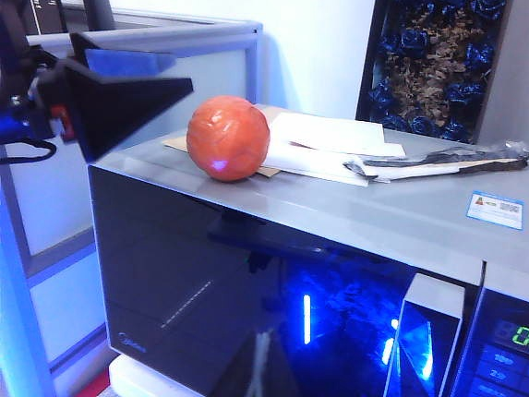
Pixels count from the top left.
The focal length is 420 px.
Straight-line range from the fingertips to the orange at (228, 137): twenty-seven centimetres.
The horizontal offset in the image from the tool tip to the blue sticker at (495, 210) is eighteen centimetres to the right.
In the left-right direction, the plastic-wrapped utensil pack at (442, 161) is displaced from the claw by sixteen centimetres to the right.
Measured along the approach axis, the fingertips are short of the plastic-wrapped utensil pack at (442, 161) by thirty-four centimetres.
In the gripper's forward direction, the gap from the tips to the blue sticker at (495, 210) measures twenty-five centimetres.
